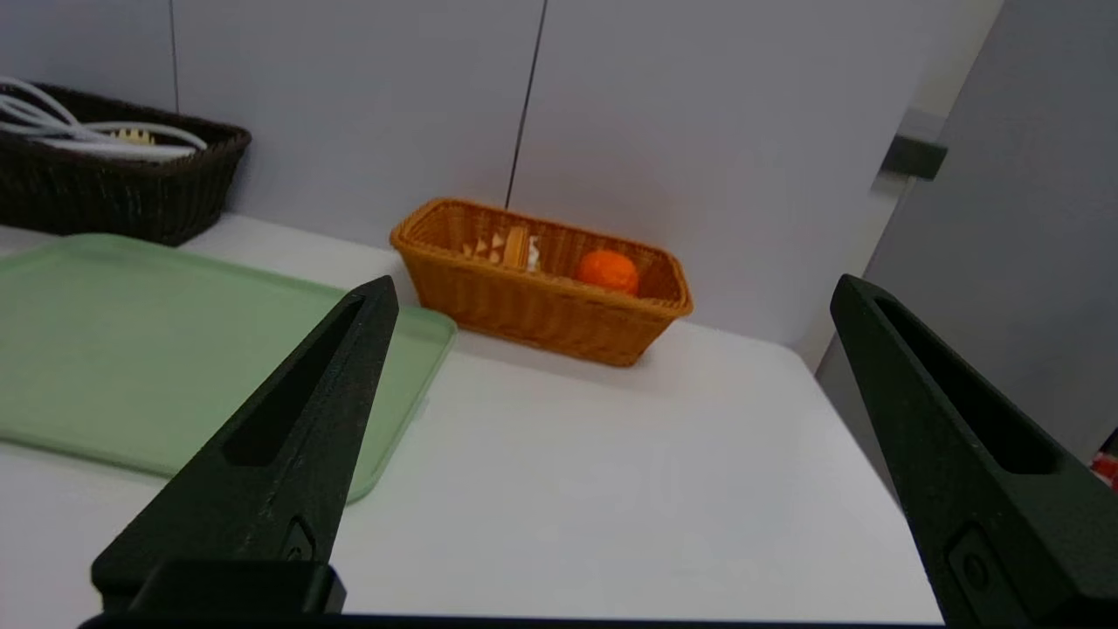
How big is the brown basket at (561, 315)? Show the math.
Physical size: about 25.9 cm
Opposite edges: (394, 246), (677, 317)
Apparent size = sqrt((677 - 394)^2 + (317 - 246)^2) = 292 px
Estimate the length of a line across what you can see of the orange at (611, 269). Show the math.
Physical size: about 6.3 cm
Opposite edges: (580, 262), (637, 276)
Apparent size = sqrt((637 - 580)^2 + (276 - 262)^2) = 59 px
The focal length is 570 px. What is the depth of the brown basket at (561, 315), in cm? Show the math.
Depth = focal length * physical size / apparent size = 570 * 25.9 / 292 = 50.6 cm
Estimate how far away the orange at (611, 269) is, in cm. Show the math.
Depth = focal length * physical size / apparent size = 570 * 6.3 / 59 = 60.9 cm
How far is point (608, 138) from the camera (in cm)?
64.1
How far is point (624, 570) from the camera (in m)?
0.343
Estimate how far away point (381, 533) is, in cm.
32.6
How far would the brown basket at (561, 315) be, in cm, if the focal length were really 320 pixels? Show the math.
Depth = focal length * physical size / apparent size = 320 * 25.9 / 292 = 28.4 cm
